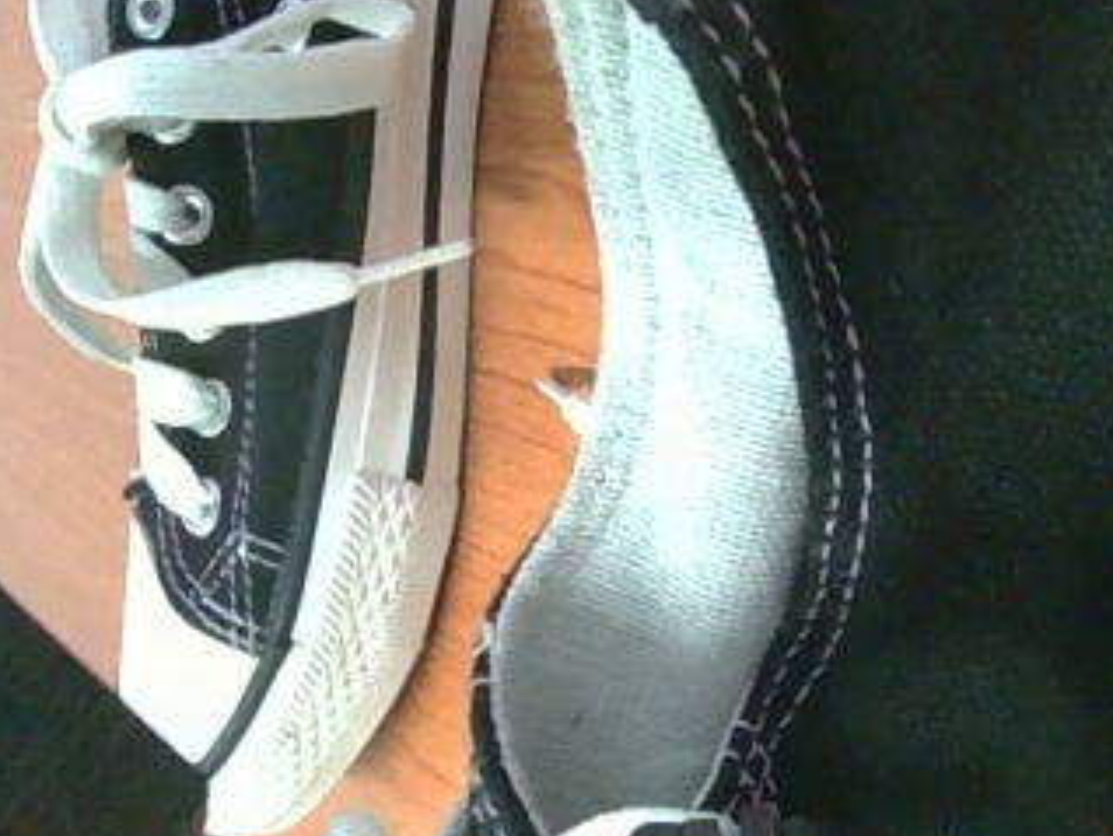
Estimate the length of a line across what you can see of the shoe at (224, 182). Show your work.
Actual size ≈ 7.0 cm
Endpoints: (41, 163), (466, 209)
Size in pixels = √((466 - 41)² + (209 - 163)²) = 427 px
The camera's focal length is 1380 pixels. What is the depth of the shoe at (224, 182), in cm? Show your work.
Depth = focal length × actual size / size in pixels = 1380 × 7.0 / 427 = 22.6 cm
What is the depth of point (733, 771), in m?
0.12
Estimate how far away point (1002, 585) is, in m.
0.11
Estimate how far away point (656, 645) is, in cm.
12.2
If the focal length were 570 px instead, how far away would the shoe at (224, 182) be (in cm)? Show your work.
Depth = focal length × actual size / size in pixels = 570 × 7.0 / 427 = 9.3 cm
